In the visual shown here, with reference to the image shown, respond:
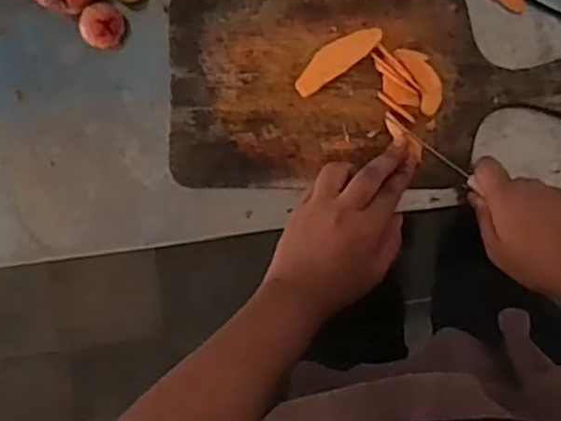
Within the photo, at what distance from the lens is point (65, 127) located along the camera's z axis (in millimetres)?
650

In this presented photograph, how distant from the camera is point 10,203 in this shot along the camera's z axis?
659 mm

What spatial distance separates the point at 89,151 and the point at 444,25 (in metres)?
0.327

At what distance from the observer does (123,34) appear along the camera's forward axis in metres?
0.635

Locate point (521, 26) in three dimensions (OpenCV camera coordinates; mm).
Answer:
(208, -159, 607)

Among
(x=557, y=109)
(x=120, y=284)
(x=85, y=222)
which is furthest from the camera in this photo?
(x=120, y=284)

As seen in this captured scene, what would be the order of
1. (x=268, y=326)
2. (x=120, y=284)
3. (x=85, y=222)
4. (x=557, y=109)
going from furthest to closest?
(x=120, y=284), (x=85, y=222), (x=557, y=109), (x=268, y=326)

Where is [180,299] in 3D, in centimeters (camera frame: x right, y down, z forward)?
(-17.4, 15.6, 130.0)

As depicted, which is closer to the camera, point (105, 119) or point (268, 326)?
point (268, 326)

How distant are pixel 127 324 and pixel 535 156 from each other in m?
1.027

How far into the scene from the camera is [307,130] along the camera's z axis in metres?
0.615

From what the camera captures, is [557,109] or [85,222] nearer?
[557,109]

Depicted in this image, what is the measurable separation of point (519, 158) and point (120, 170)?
13.68 inches

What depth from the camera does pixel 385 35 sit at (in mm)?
600

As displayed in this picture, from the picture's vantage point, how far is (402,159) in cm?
58.6

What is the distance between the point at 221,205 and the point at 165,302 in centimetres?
71.7

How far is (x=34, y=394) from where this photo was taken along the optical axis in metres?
1.486

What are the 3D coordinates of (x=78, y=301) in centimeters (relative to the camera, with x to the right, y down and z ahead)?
(-39.9, 17.9, 147.6)

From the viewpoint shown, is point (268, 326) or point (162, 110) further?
point (162, 110)

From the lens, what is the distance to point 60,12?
627 millimetres

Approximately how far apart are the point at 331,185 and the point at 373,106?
8.3 centimetres

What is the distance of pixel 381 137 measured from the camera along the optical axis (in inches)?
23.75

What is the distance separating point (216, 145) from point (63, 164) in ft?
0.458
